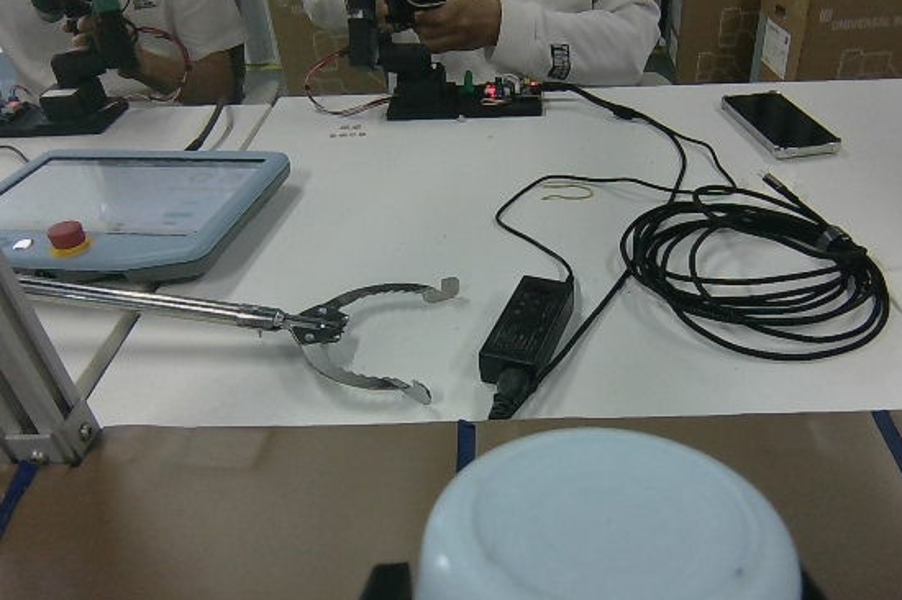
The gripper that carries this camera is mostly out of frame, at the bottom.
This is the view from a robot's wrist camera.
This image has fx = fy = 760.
**Question:** What's the fingertip-to-target distance if the target is the white cup?
Options: 11.1 centimetres | 23.9 centimetres | 5.2 centimetres
**Answer:** 5.2 centimetres

